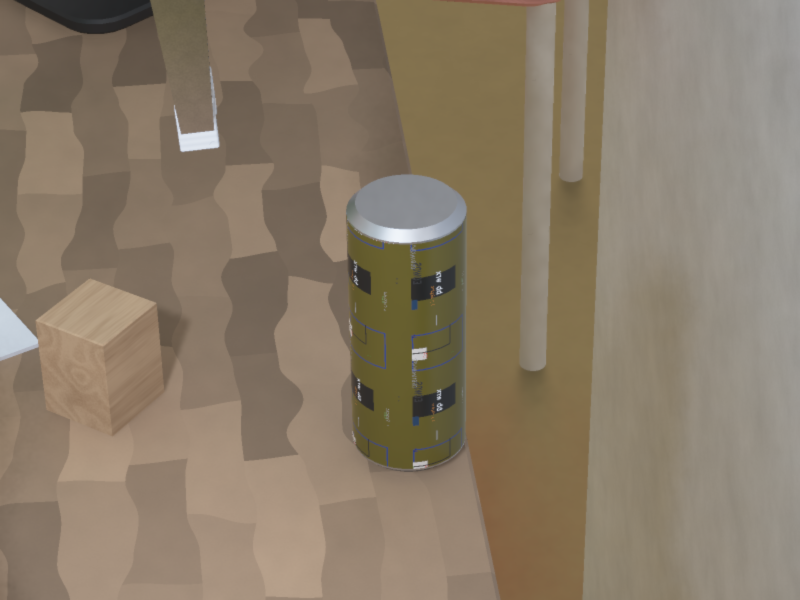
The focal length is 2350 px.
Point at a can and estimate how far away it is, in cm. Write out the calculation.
Pixel: (407, 321)
Edge pixels: (406, 175), (406, 471)
Size in pixels = 471 - 175 = 296 px
True size ~ 13.9 cm
Distance from the camera = focal length * true size / size in pixels = 2350 * 13.9 / 296 = 110.4 cm
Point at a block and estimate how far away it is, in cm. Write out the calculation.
Pixel: (100, 356)
Edge pixels: (92, 279), (106, 433)
Size in pixels = sqrt((106 - 92)**2 + (433 - 279)**2) = 155 px
True size ~ 7.4 cm
Distance from the camera = focal length * true size / size in pixels = 2350 * 7.4 / 155 = 112.2 cm
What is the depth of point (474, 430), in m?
2.397
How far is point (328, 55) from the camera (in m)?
1.416
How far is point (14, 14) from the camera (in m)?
1.464
